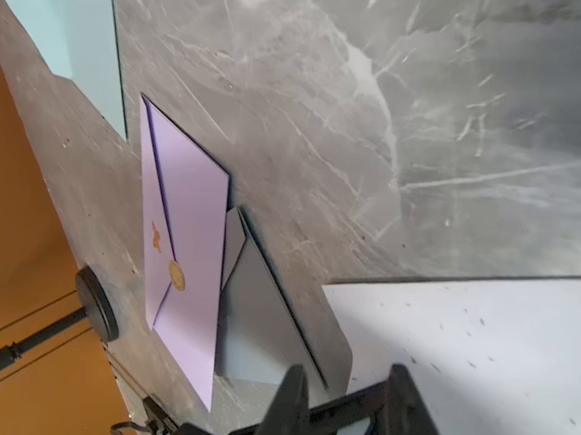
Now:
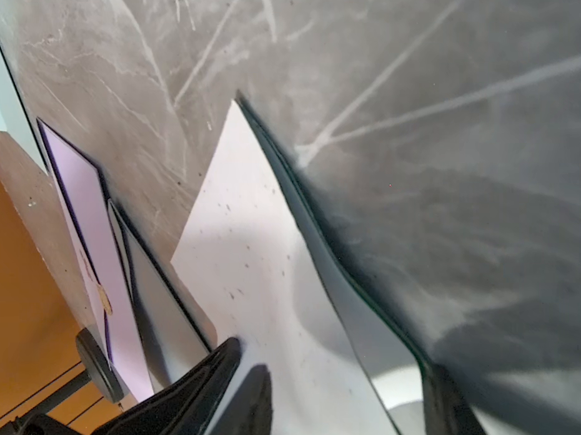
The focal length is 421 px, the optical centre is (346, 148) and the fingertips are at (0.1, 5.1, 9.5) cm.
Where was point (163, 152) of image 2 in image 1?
[355, 208]
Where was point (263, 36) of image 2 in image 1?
[578, 204]
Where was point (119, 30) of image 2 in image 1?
[353, 103]
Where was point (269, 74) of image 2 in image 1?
[567, 230]
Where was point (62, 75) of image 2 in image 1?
[221, 87]
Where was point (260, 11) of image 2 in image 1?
out of view
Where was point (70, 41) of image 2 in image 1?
[259, 72]
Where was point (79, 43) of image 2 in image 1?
[273, 80]
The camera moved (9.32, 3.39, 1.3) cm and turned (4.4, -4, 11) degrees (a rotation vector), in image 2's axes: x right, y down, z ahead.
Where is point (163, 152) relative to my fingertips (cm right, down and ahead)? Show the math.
Same point in image 1: (355, 208)
Lens distortion: small
With the camera's turn undone = (355, 208) rotated by (-4.4, 4, -11) degrees = (399, 236)
Disparity in x = 399 - 163 = 236 px
Pixels from centre = 399 - 346 = 53 px
Depth = (focal length * move right - pixels from centre * move ahead) / disparity = (421 * 9.32 - 53 * 1.3) / 236 = (3923.72 - 68.9) / 236 = 3854.82 / 236 = 16.3 cm
Right of the camera = (x - centre x) * depth / focal length = (163 - 346) * 16.3 / 421 = -7.1 cm
Down from the camera = (y - centre y) * depth / focal length = (152 - 148) * 16.3 / 421 = 0.2 cm
From the fingertips = (right, down, depth) - fingertips = (-7.1, 0.2, 16.3) - (0.1, 5.1, 9.5) = (-7.2, -4.9, 6.8) cm
Between the fingers? no
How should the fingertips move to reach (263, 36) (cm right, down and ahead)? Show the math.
Same point in image 1: (578, 204)
Lens distortion: small
With the camera's turn undone = (578, 204) rotated by (-4.4, 4, -11) degrees = (630, 189)
Disparity in x = 630 - 263 = 367 px
Pixels from centre = 630 - 346 = 284 px
Depth = (focal length * move right - pixels from centre * move ahead) / disparity = (421 * 9.32 - 284 * 1.3) / 367 = (3923.72 - 369.2) / 367 = 3554.52 / 367 = 9.7 cm
Right of the camera: about -1.9 cm
Down from the camera: about -2.4 cm
From the fingertips = (right, down, depth) - fingertips = (-1.9, -2.4, 9.7) - (0.1, 5.1, 9.5) = (-2.0, -7.5, 0.2) cm
Between the fingers? no
